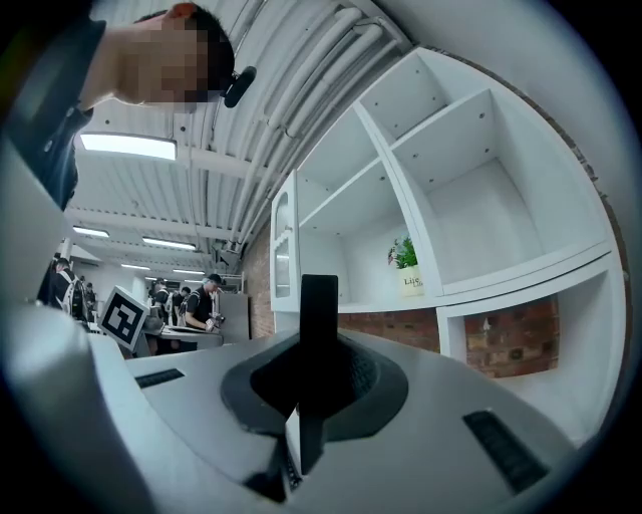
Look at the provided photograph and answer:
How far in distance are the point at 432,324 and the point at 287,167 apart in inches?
61.70

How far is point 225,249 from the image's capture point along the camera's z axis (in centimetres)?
311.2

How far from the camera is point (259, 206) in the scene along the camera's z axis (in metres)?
1.838

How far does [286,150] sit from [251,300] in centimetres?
231.7

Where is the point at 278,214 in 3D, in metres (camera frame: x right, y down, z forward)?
(-0.236, -0.222, 0.800)

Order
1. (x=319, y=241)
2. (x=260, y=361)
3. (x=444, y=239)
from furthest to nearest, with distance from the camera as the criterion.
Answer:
(x=319, y=241) > (x=444, y=239) > (x=260, y=361)

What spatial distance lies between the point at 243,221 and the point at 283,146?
174.4 cm

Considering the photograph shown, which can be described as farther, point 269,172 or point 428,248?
point 269,172

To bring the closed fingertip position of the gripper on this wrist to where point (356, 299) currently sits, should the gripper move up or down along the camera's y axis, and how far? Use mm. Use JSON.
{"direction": "down", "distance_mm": 137}

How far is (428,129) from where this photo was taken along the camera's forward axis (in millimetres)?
215

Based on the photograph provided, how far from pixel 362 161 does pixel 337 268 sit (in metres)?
0.515

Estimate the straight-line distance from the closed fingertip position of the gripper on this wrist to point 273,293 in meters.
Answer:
0.654

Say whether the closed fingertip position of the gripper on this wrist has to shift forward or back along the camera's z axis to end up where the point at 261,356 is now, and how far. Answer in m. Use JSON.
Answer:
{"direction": "back", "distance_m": 0.041}

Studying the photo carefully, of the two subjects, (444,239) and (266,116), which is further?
(266,116)

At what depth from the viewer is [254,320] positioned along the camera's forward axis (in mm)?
2176

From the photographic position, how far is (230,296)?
7.521 ft

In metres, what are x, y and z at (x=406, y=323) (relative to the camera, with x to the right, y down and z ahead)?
(0.315, 0.255, 0.491)

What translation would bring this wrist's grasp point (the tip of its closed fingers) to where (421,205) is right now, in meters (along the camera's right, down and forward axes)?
(0.213, -0.155, 0.165)

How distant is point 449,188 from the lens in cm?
36.1

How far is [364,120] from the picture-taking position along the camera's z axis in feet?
1.154

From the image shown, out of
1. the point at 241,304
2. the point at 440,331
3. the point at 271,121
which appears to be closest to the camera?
the point at 440,331

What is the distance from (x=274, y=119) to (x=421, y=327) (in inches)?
57.95

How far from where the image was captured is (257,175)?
1558 millimetres

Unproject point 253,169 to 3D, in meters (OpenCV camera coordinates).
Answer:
(-0.652, -0.820, 1.271)

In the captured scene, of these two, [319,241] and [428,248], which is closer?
[428,248]

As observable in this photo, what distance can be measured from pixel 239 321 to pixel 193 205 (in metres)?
2.119

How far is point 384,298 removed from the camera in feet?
1.699
